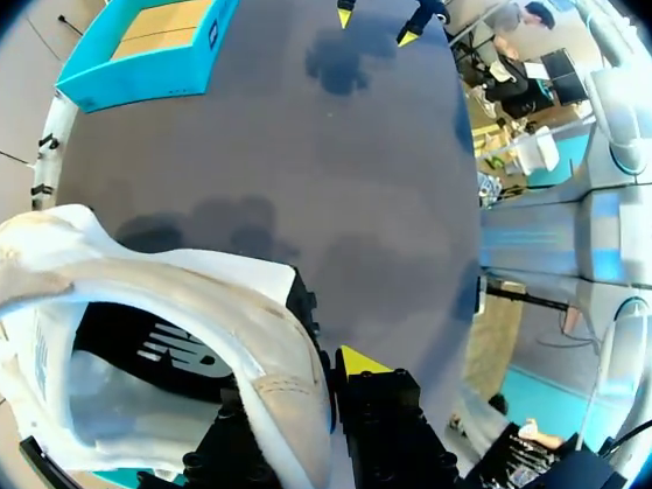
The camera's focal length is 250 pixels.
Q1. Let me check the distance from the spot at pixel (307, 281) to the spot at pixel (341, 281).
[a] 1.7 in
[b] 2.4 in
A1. [b] 2.4 in

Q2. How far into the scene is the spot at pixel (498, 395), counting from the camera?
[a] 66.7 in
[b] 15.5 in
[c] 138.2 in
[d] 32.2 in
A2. [a] 66.7 in

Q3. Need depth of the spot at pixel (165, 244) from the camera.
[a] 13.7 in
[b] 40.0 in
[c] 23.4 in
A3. [a] 13.7 in

